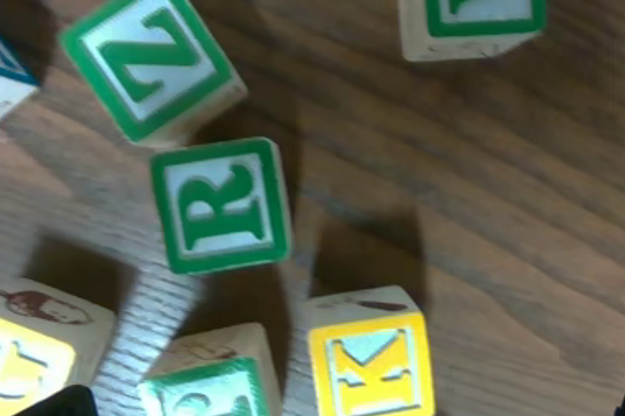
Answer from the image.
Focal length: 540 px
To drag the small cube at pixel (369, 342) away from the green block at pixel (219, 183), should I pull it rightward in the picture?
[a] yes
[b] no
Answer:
a
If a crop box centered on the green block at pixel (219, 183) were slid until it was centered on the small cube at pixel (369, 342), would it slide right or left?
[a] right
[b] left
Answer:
a
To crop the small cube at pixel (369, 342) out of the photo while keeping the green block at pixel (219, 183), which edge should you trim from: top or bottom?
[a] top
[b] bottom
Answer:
b
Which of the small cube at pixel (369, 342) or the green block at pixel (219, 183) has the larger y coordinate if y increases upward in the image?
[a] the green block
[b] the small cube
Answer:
a
